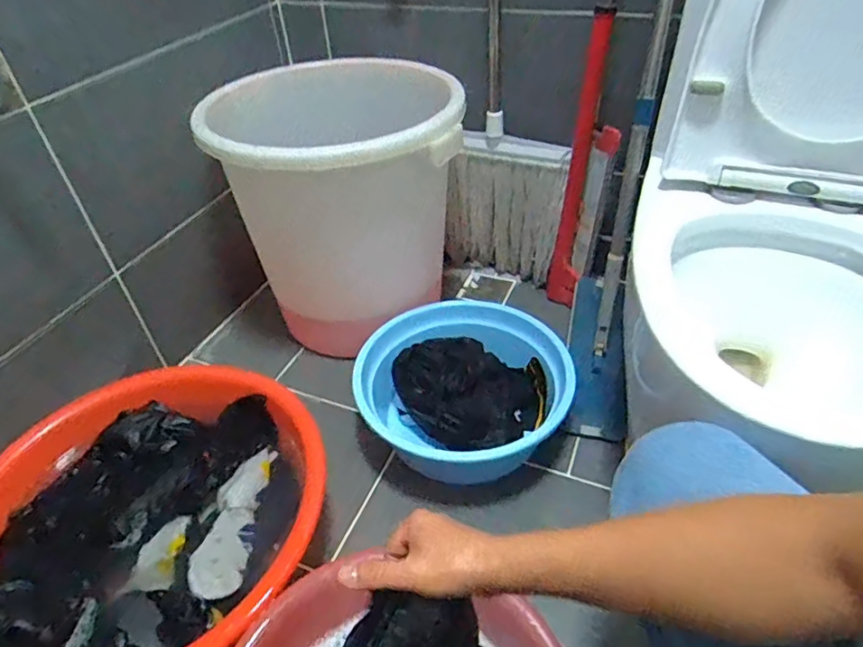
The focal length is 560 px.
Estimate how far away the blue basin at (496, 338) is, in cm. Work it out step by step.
Edge pixels: (351, 388), (576, 388)
Actual size ≈ 39.7 cm
Apparent size = 576 - 351 = 225 px
Distance from the camera = focal length · actual size / apparent size = 560 · 39.7 / 225 = 98.8 cm
